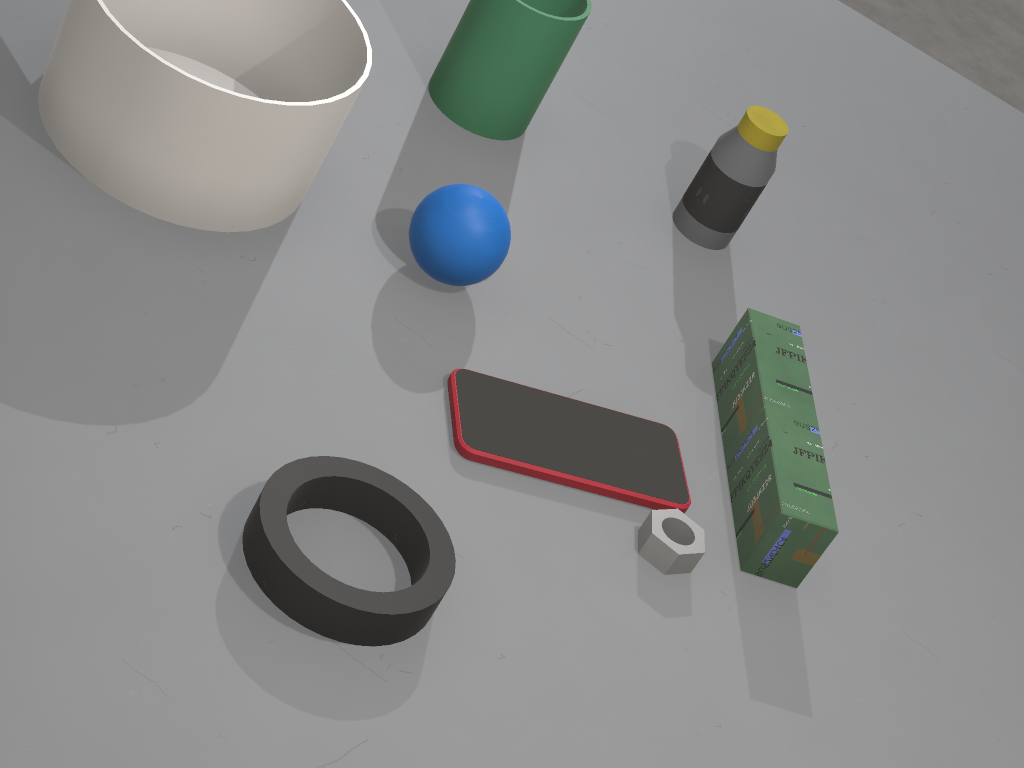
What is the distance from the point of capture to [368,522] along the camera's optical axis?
3.924ft

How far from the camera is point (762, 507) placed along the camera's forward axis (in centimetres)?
129.8

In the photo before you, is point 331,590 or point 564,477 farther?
point 564,477

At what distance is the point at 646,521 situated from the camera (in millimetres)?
1279

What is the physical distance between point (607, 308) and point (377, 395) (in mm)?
212

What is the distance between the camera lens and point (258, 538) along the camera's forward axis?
1.129m

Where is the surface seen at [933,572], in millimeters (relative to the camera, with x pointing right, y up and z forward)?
(248, -111, 1379)

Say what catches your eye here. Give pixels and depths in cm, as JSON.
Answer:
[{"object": "phone", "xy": [566, 441], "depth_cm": 130.4}, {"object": "box", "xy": [773, 450], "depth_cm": 131.1}]

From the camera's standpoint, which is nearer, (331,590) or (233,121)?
(331,590)

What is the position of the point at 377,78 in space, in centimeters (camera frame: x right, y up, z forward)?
(-8.7, 19.7, 151.1)

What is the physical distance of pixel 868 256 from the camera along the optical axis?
1.617 m

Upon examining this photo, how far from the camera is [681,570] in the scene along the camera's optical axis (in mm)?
1274

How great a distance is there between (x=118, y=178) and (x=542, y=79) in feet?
1.055

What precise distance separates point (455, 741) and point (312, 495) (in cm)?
15.1

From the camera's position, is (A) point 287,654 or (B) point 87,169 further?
(B) point 87,169

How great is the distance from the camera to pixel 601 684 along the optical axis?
3.885 ft

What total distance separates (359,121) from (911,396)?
394 mm

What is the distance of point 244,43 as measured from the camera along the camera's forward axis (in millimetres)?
1417
